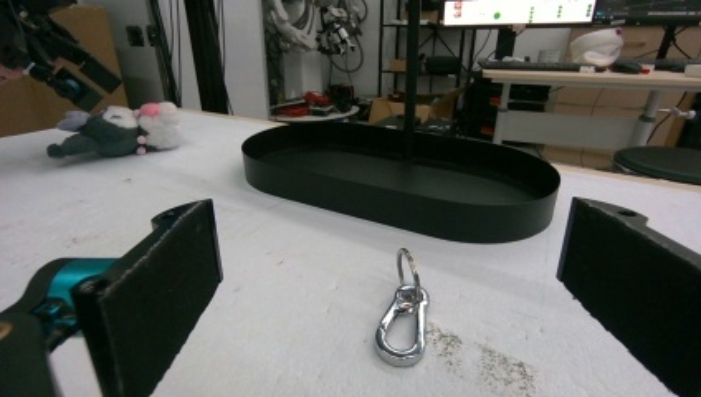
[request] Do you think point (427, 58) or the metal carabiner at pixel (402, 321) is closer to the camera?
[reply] the metal carabiner at pixel (402, 321)
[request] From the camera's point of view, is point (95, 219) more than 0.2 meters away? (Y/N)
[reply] Y
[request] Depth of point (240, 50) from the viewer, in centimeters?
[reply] 246.8 centimeters from the camera.
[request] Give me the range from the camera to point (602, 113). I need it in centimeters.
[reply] The depth is 174.9 centimeters.
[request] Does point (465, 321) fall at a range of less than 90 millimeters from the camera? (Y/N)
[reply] N
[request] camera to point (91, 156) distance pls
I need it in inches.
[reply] Looks like 16.6 inches.
